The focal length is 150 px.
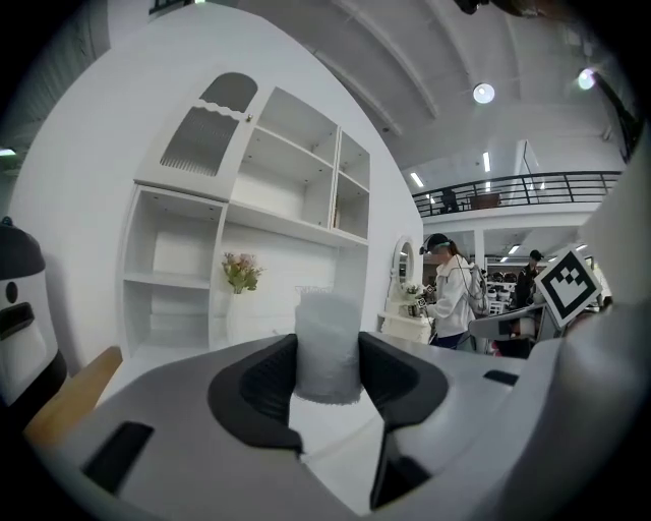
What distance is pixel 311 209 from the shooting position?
0.765 meters

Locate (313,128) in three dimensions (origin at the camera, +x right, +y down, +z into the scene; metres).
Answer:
(-0.080, -0.756, 0.721)

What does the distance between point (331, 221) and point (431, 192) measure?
5.041m

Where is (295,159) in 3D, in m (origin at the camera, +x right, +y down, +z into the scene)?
(-0.146, -0.459, 0.616)

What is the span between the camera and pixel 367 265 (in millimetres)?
834

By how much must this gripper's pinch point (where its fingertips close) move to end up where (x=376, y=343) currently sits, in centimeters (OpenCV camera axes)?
(2.0, -0.6, -3.1)

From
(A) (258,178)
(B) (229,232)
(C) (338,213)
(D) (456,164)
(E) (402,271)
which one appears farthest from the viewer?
(D) (456,164)

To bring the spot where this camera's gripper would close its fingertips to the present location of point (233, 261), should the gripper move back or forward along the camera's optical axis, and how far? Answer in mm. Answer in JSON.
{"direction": "forward", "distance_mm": 418}

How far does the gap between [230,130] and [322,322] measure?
63.9cm

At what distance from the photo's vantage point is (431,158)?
12.605 feet

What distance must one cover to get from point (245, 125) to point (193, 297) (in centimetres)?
68.1

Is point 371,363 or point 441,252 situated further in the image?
point 441,252

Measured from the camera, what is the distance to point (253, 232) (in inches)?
26.42

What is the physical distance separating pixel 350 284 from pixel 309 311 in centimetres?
82.7

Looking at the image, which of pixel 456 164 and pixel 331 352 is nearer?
pixel 331 352

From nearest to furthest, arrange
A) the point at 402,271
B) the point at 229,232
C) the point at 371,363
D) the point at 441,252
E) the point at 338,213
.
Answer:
the point at 371,363, the point at 229,232, the point at 338,213, the point at 441,252, the point at 402,271

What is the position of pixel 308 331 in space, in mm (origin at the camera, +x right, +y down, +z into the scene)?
(-12, 45, 92)

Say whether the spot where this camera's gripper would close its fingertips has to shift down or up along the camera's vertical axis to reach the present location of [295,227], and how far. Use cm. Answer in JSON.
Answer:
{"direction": "up", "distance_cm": 19.1}

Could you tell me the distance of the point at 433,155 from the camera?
3762 mm

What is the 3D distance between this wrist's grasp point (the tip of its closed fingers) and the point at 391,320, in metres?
1.405

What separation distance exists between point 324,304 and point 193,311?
702 mm

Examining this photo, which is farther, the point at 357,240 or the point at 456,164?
the point at 456,164

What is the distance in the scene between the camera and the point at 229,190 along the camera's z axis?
15.27 inches

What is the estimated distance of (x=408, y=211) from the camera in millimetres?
1933

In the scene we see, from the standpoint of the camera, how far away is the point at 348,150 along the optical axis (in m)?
0.866

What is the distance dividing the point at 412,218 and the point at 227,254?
2287 millimetres

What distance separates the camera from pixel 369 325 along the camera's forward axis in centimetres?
129.0
